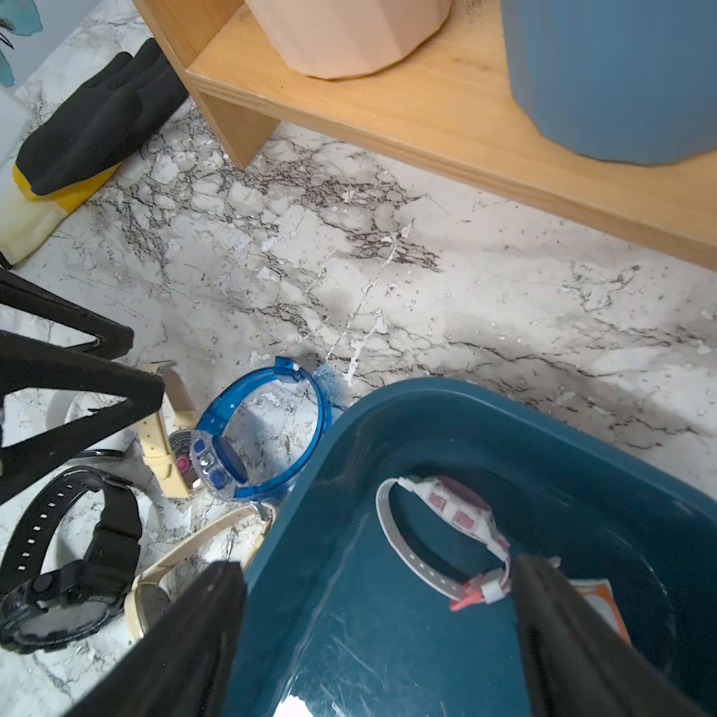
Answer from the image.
how much do we translate the arm in the plane perpendicular to the gripper's axis to target the black watch at (45, 610)
Left by 14.8 centimetres / down by 9.2 centimetres.
How far forward is the white watch at (455, 503), measured from the fingertips along where the gripper points?
6.5 centimetres.
teleop check: sideways distance from claw to the white watch at (455, 503)?
Right by 3.8 centimetres.
how far left or right do the fingers have to go to be in line with the blue watch at (216, 461)
Left by 7.7 centimetres.
gripper to the tan watch at (149, 601) move?? left right up down fwd back
Left by 10.8 centimetres / down by 10.2 centimetres / forward by 6.4 centimetres.
